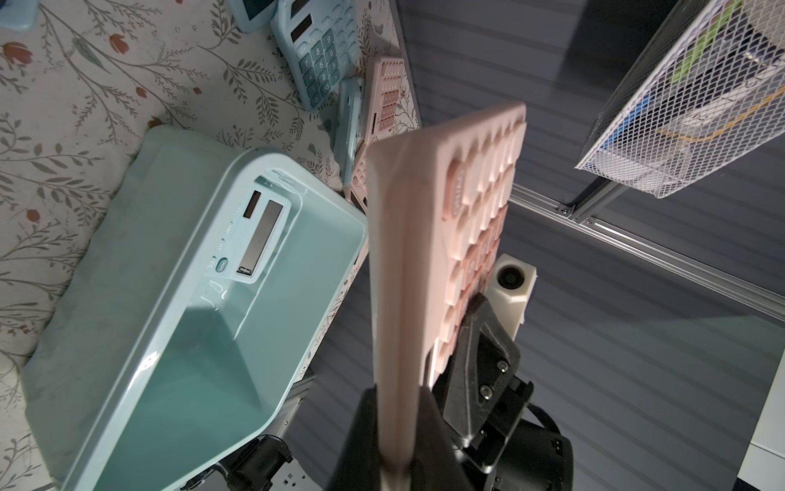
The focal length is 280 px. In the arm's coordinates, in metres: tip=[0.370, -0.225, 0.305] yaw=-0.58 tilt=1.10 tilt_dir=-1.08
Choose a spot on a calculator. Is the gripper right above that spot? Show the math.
Calculator: at (315, 26)
Where the gripper would land: (20, 144)
Gap right in the picture: about 0.254 m
Gap up in the picture: about 0.005 m
Picture right, in the arm's axes = (cos(yaw), sin(yaw)) = (cos(-0.58), sin(-0.58)) = (0.836, -0.548)
Picture up, in the arm's axes = (-sin(yaw), cos(yaw)) = (0.548, 0.836)
Move = gap right * picture right + gap up * picture up = 0.254 * (0.836, -0.548) + 0.005 * (0.548, 0.836) = (0.215, -0.135) m
New position = tip + move = (0.370, -0.225) + (0.215, -0.135) = (0.585, -0.360) m
Length of the move = sqrt(0.215^2 + (-0.135)^2) = 0.254 m
Lined up (within 0.02 m)? 0.254 >= 0.02, so no
